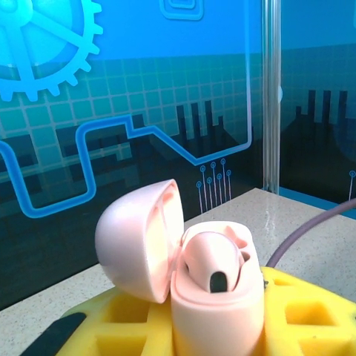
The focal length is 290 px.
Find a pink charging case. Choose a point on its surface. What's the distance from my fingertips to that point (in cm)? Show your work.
Where the fingertips would meet: pixel (219, 283), depth: about 9.3 cm
Pink charging case: pixel (217, 300), depth: about 5.4 cm
Ahead = object depth - fingertip depth = 5.4 - 9.3 = -3.9 cm
Right of the fingertips: about -0.1 cm
Down from the fingertips: about -1.1 cm
Straight-line distance = sqrt(ahead^2 + right^2 + down^2) = sqrt((-3.9)^2 + (-0.1)^2 + (-1.1)^2) = 4.1 cm
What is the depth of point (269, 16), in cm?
77.1
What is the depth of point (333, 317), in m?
0.06
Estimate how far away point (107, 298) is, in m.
0.07
